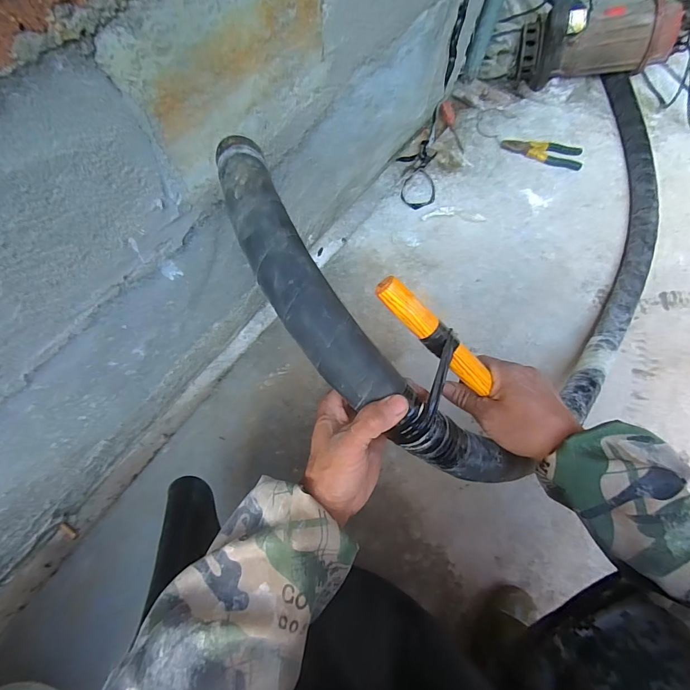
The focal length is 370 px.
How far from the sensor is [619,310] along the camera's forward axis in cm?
73.6

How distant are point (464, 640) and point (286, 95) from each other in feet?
2.763

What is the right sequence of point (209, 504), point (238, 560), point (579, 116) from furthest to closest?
point (579, 116) → point (209, 504) → point (238, 560)

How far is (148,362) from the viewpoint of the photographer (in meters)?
0.569

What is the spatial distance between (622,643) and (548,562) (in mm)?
388

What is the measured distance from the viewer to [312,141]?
0.571 meters

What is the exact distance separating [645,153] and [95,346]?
1.177 metres

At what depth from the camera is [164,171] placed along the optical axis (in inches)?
15.54

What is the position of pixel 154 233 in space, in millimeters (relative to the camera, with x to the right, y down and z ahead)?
(-221, -129, 432)

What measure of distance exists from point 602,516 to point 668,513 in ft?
0.131

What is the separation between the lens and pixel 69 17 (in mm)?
261

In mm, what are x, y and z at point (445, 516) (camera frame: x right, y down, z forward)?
(176, 301, 654)

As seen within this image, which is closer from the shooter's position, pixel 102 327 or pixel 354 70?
pixel 102 327

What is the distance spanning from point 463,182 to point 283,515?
0.854m

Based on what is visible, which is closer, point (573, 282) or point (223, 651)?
point (223, 651)

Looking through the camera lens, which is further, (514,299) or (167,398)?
(514,299)

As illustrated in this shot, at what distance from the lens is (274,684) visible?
26.5cm

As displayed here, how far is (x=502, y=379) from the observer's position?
1.127 ft

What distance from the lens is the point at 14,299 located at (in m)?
0.344

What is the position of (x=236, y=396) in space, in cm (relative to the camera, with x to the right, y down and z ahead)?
(-20.7, 9.8, 71.4)

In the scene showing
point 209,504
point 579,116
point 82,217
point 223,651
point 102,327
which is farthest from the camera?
point 579,116

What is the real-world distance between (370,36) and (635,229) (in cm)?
70.0

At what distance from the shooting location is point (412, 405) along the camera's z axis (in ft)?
0.993
